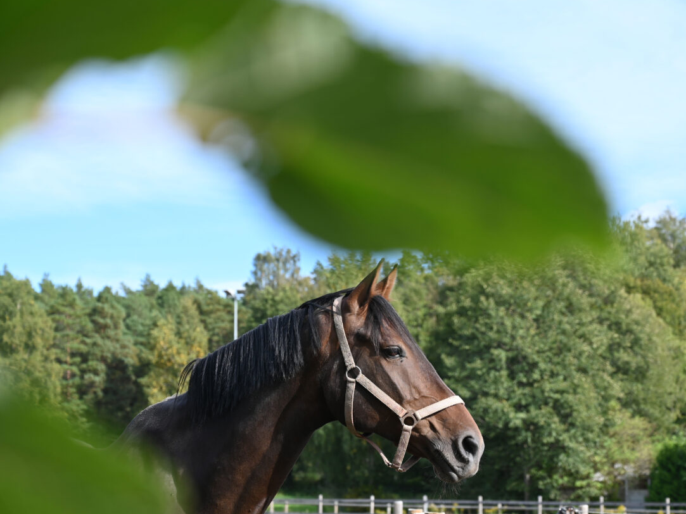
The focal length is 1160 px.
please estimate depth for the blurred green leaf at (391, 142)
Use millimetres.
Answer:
197
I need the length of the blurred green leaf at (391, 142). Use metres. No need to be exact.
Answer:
0.07
